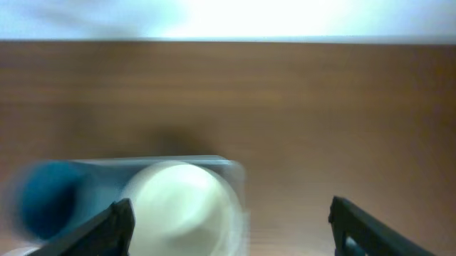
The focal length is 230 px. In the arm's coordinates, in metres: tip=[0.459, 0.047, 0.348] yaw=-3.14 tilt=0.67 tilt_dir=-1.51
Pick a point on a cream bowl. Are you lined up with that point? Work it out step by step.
Cream bowl: pixel (181, 206)
Going straight down, the gripper lands at: (234, 190)
Offset right in the image: about -0.097 m
Offset up in the image: about -0.029 m
Image right, in the arm's axes = (cos(yaw), sin(yaw)) = (cos(-3.14), sin(-3.14)) = (-1.000, -0.002)
Image up, in the arm's axes = (-sin(yaw), cos(yaw)) = (0.002, -1.000)
Move = offset right * image right + offset up * image up = -0.097 * (-1.000, -0.002) + (-0.029) * (0.002, -1.000) = (0.097, 0.029) m
Goal = tip + move = (0.459, 0.047) + (0.097, 0.029) = (0.556, 0.076) m
Distance to move = sqrt(0.097^2 + 0.029^2) = 0.101 m
Lined up (within 0.02 m)? 0.101 >= 0.02, so no
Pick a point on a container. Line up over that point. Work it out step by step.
Container: pixel (231, 171)
Going straight down, the gripper lands at: (234, 190)
Offset right in the image: about -0.005 m
Offset up in the image: about 0.037 m
Image right, in the arm's axes = (cos(yaw), sin(yaw)) = (cos(-3.14), sin(-3.14)) = (-1.000, -0.002)
Image up, in the arm's axes = (-sin(yaw), cos(yaw)) = (0.002, -1.000)
Move = offset right * image right + offset up * image up = -0.005 * (-1.000, -0.002) + 0.037 * (0.002, -1.000) = (0.005, -0.037) m
Goal = tip + move = (0.459, 0.047) + (0.005, -0.037) = (0.464, 0.010) m
Distance to move = sqrt(0.005^2 + (-0.037)^2) = 0.037 m
Lined up before moving (within 0.02 m)? 0.037 >= 0.02, so no
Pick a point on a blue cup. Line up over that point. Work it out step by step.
Blue cup: pixel (45, 199)
Going straight down, the gripper lands at: (234, 190)
Offset right in the image: about -0.236 m
Offset up in the image: about -0.010 m
Image right, in the arm's axes = (cos(yaw), sin(yaw)) = (cos(-3.14), sin(-3.14)) = (-1.000, -0.002)
Image up, in the arm's axes = (-sin(yaw), cos(yaw)) = (0.002, -1.000)
Move = offset right * image right + offset up * image up = -0.236 * (-1.000, -0.002) + (-0.010) * (0.002, -1.000) = (0.236, 0.010) m
Goal = tip + move = (0.459, 0.047) + (0.236, 0.010) = (0.695, 0.057) m
Distance to move = sqrt(0.236^2 + 0.010^2) = 0.236 m
Lined up before moving (within 0.02 m)? 0.236 >= 0.02, so no
